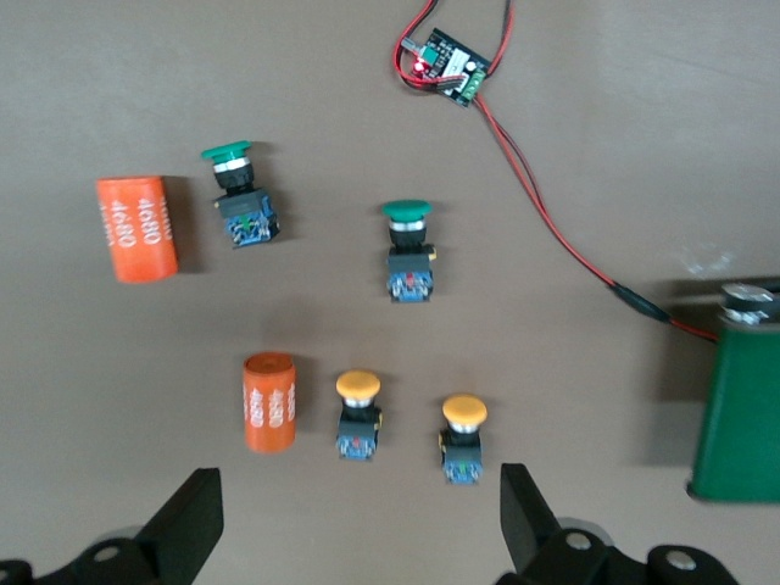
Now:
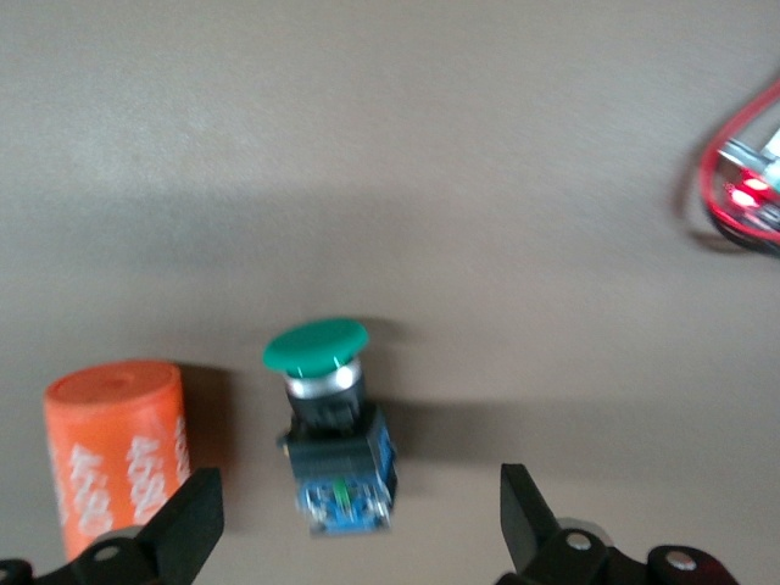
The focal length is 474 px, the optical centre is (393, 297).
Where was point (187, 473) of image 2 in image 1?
[169, 229]
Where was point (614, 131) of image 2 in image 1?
[357, 36]
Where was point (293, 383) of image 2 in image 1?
[215, 167]
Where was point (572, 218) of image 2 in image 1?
[344, 82]
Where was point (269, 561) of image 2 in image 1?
[218, 287]
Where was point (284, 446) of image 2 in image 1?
[215, 202]
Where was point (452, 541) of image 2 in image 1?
[311, 264]
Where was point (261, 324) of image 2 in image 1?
[200, 150]
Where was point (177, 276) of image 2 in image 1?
[154, 126]
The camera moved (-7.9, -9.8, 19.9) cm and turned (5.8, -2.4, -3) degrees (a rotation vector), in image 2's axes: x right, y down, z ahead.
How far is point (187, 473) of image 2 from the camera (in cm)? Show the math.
Match in image 1: (169, 229)
Lens distortion: small
Corrected for the turn = (169, 229) rotated by (-5.8, 2.4, 3) degrees = (197, 267)
Shift in y = 267 - 473 = -206 px
Pixels from centre = 267 - 297 = -30 px
Depth = (focal length * move down - pixels from centre * move ahead) / shift = (474 * (-9.8) - (-30) * 19.9) / (-206) = (-4645.2 - (-597)) / (-206) = -4048.2 / (-206) = 19.7 cm
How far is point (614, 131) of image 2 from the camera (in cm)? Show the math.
Match in image 1: (357, 36)
Lens distortion: small
Corrected for the turn = (357, 36) rotated by (-5.8, 2.4, 3) degrees = (390, 95)
Shift in x = 390 - 614 = -224 px
Pixels from centre = 390 - 393 = -3 px
Depth = (focal length * move right - pixels from centre * move ahead) / shift = (474 * (-7.9) - (-3) * 19.9) / (-224) = (-3744.6 - (-59.7)) / (-224) = -3684.9 / (-224) = 16.5 cm
